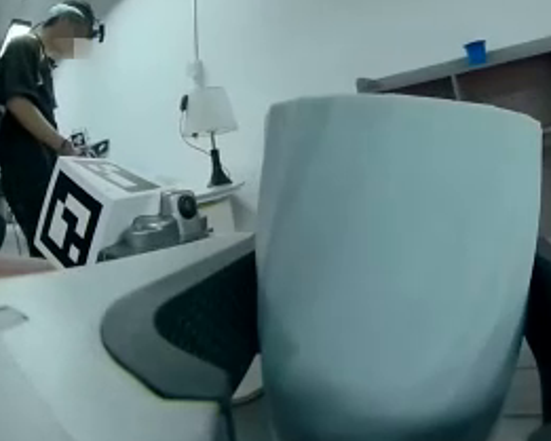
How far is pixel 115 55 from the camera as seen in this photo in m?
2.343

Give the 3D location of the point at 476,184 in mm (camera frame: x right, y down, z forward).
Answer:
(38, -5, 55)

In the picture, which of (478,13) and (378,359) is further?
(478,13)

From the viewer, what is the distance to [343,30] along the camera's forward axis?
103.1 centimetres

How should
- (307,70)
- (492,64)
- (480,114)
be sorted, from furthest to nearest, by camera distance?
(307,70) > (492,64) > (480,114)

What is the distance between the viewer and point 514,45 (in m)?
0.658

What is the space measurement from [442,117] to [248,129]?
149.8 centimetres

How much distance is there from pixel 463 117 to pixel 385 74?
108.4 centimetres

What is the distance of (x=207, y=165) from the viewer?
1751mm

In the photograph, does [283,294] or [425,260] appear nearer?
[425,260]

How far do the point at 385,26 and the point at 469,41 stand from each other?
31.6 centimetres

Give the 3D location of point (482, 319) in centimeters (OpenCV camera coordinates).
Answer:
(4.3, 2.6, 6.6)

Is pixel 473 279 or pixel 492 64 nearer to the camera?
pixel 473 279

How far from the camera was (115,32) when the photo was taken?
7.574ft

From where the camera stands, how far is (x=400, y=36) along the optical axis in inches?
35.15

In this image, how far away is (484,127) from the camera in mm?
52

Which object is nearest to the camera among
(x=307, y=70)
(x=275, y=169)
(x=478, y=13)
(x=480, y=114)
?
(x=480, y=114)

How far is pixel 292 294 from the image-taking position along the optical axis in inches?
3.12

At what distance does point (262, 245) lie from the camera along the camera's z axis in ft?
0.289

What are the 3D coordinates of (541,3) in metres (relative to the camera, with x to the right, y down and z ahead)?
(0.754, -0.593, 0.551)

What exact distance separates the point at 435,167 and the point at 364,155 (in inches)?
0.56

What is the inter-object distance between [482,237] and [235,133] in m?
1.566

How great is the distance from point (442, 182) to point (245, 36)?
1.560 metres
